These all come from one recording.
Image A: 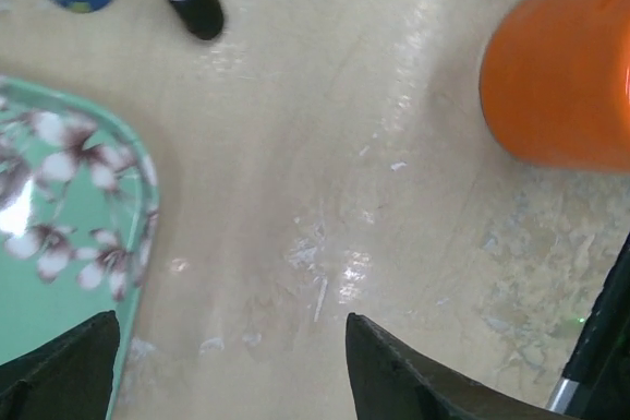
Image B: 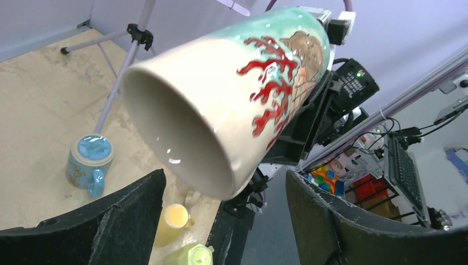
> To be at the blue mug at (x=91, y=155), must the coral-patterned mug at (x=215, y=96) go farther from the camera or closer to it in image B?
farther
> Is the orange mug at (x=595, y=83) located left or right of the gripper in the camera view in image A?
right
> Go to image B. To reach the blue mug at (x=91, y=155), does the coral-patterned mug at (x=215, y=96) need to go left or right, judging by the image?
left
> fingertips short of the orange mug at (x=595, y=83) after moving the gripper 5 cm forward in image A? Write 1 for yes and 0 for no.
1
